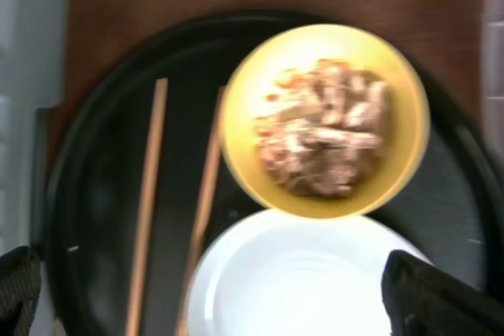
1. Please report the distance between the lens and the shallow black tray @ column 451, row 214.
232 mm
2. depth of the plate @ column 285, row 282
268 mm
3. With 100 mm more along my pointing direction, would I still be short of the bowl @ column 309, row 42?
Yes
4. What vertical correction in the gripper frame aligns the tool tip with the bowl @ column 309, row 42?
Up 28 mm
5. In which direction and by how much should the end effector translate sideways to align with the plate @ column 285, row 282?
Right 56 mm
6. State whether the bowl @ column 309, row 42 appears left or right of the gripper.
Right
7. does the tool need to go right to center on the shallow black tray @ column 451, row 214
Yes
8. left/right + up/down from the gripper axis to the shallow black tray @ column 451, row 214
Right 156 mm, then down 72 mm
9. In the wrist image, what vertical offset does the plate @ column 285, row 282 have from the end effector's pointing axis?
Down 140 mm
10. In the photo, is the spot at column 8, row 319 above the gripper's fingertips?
No
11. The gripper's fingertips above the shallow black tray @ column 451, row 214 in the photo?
No
